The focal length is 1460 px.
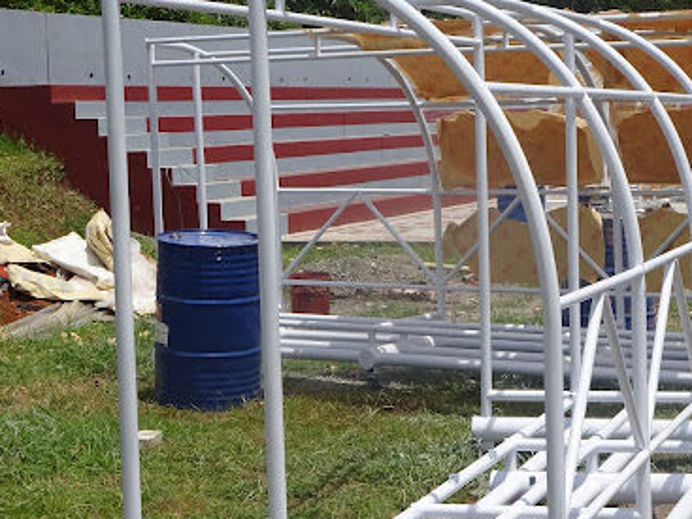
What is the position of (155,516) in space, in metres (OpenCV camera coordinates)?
(-0.82, 1.11, 6.42)

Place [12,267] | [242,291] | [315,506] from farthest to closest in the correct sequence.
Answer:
[12,267]
[242,291]
[315,506]

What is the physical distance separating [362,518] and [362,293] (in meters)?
7.21

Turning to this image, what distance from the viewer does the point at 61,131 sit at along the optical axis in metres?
16.2

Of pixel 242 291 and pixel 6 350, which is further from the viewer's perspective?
pixel 6 350

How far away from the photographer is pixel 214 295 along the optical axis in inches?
336

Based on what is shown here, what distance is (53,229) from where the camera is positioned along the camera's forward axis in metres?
15.1

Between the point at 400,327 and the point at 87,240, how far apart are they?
4641 millimetres

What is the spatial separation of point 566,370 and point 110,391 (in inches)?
109

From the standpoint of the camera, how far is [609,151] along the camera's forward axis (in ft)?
15.8

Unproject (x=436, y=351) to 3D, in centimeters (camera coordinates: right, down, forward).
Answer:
(56, 57, 901)

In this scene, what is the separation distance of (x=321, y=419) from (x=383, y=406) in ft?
1.61

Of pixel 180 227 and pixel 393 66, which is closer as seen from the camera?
pixel 393 66

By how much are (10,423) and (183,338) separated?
1.25 meters

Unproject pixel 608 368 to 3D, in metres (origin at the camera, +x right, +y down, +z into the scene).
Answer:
(1.50, 0.63, 8.33)

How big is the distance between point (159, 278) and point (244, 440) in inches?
52.4

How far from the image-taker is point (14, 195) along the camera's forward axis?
1513 cm

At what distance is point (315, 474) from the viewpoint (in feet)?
23.0

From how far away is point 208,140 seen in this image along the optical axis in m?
18.1

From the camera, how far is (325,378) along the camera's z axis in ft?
31.8

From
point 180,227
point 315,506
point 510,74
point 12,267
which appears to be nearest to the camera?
point 315,506

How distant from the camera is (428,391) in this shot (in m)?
9.07

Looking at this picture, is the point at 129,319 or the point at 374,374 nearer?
the point at 129,319
